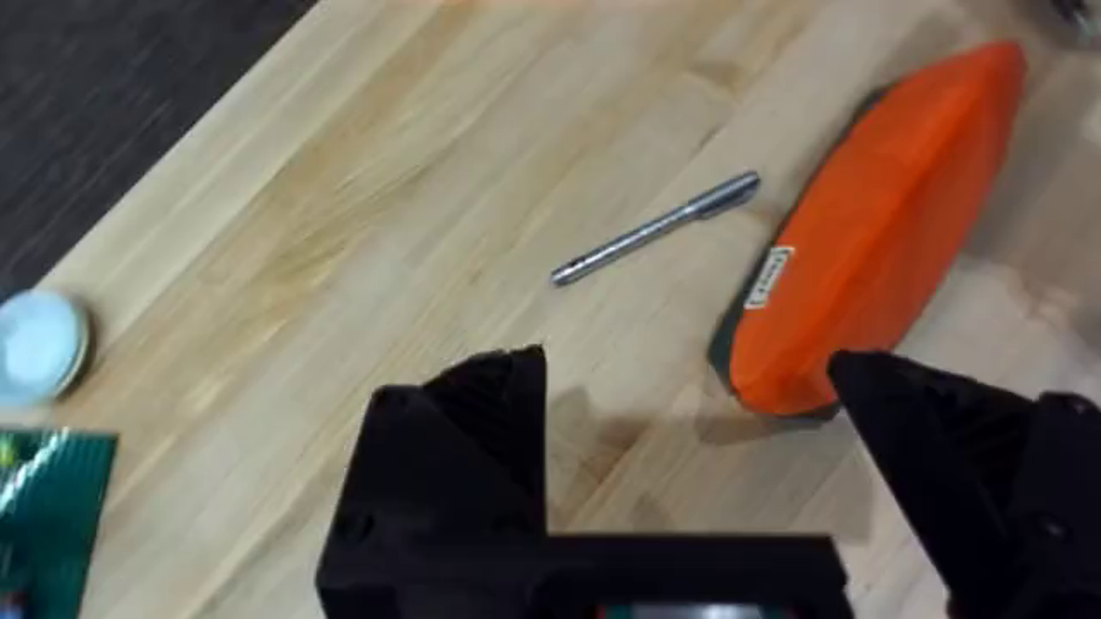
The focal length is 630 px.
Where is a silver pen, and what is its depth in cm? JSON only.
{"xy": [731, 195], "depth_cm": 38.9}
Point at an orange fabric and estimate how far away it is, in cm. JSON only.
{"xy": [881, 222], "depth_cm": 28.5}
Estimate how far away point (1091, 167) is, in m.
0.37
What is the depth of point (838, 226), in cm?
30.3
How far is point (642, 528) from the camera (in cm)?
35.4
